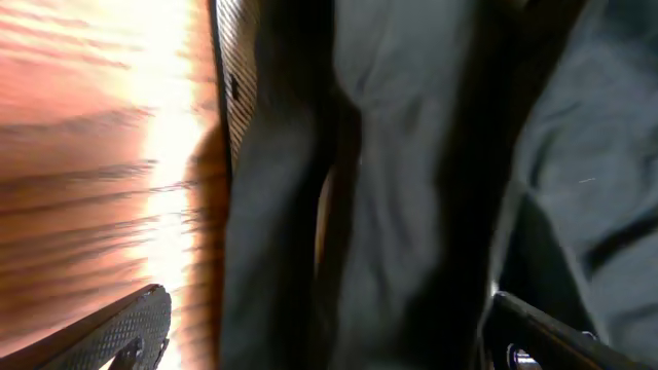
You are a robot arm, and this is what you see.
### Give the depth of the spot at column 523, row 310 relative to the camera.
That's 7.9 centimetres.

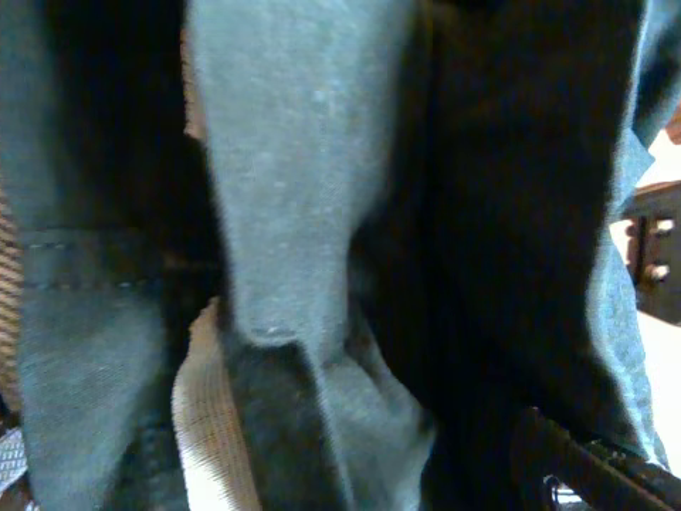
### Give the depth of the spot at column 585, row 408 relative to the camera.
That's 8.6 centimetres.

